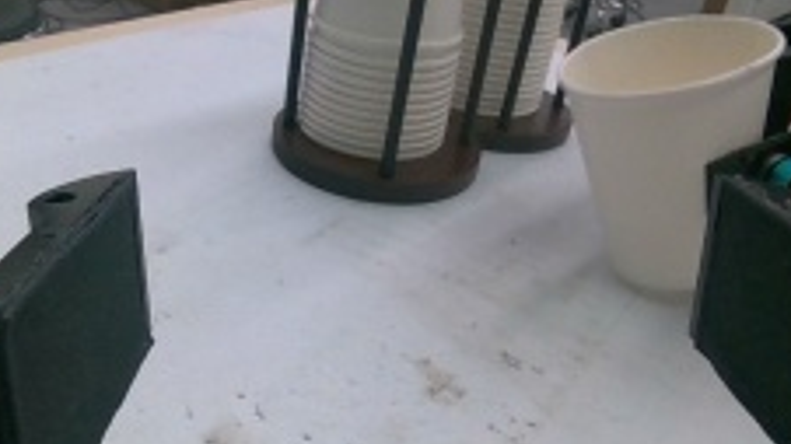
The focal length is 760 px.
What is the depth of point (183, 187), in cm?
34.4
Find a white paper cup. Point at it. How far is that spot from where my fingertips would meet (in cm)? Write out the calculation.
Where the fingertips would meet: at (418, 260), depth ≈ 11.4 cm
White paper cup: at (638, 134), depth ≈ 27.9 cm
Ahead = object depth − fingertip depth = 27.9 − 11.4 = 16.5 cm
Right of the fingertips ≈ 9.5 cm
Down from the fingertips ≈ -3.5 cm
Straight-line distance = √(ahead² + right² + down²) = √(16.5² + 9.5² + (-3.5)²) = 19.4 cm
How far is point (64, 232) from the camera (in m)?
0.08
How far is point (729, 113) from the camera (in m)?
0.27
